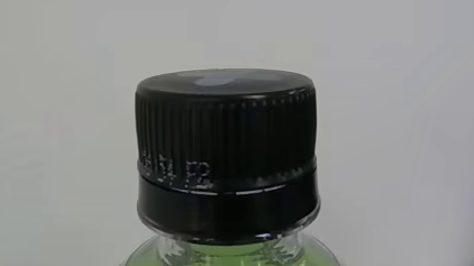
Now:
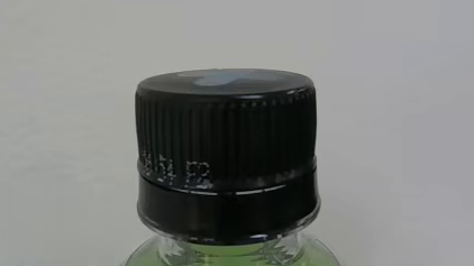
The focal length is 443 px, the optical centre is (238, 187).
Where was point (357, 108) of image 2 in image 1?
[332, 149]
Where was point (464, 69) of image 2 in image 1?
[431, 110]
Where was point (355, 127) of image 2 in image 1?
[329, 166]
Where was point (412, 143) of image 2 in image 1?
[380, 177]
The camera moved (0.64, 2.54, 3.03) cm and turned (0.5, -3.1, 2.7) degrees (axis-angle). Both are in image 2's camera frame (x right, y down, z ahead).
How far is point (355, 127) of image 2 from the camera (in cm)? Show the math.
In image 1: (329, 166)
Lens distortion: small
Corrected for the turn = (329, 166) rotated by (-0.5, 3.1, -2.7) degrees = (353, 165)
Shift in y = 165 - 127 = 38 px
Pixels from centre = 165 - 187 = -22 px
Depth = (focal length * move down - pixels from centre * move ahead) / shift = (443 * 2.54 - (-22) * 3.03) / 38 = (1125.22 - (-66.66)) / 38 = 1191.88 / 38 = 31.4 cm
